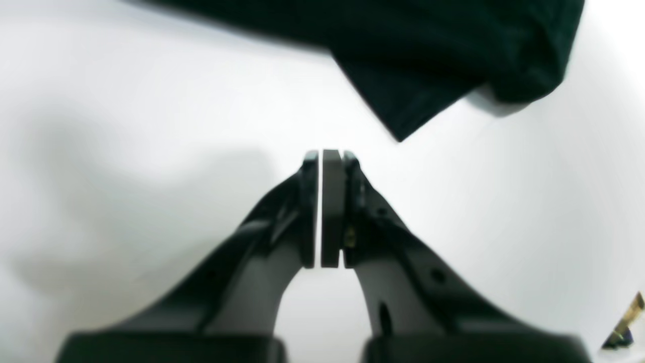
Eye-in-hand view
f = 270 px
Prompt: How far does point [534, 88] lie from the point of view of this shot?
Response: Approximately 18.1 centimeters

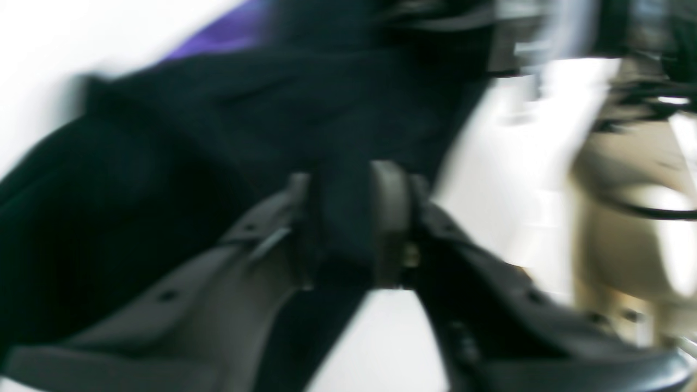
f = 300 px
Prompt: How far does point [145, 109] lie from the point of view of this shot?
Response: Approximately 14.1 centimeters

